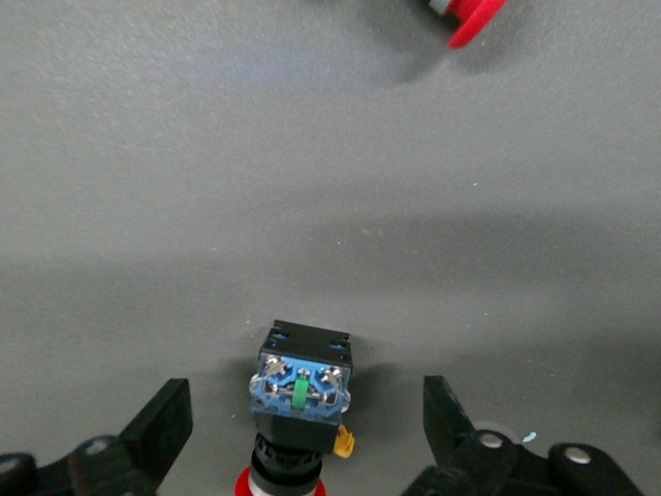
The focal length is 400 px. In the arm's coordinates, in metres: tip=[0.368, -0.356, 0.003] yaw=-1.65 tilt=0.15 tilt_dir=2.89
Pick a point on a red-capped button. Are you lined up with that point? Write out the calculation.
Red-capped button: pixel (297, 397)
Where the gripper would land: (308, 403)
Gap right in the picture: about -0.002 m
Gap up in the picture: about 0.014 m
Picture right, in the arm's axes = (cos(yaw), sin(yaw)) = (cos(-1.65), sin(-1.65)) = (-0.079, -0.997)
Picture up, in the arm's axes = (-sin(yaw), cos(yaw)) = (0.997, -0.079)
Move = gap right * picture right + gap up * picture up = -0.002 * (-0.079, -0.997) + 0.014 * (0.997, -0.079) = (0.014, 0.001) m
Target = tip + move = (0.368, -0.356) + (0.014, 0.001) = (0.382, -0.355) m
Length of the move = sqrt(0.014^2 + 0.001^2) = 0.014 m
Lined up (within 0.02 m)? 0.014 < 0.02, so yes
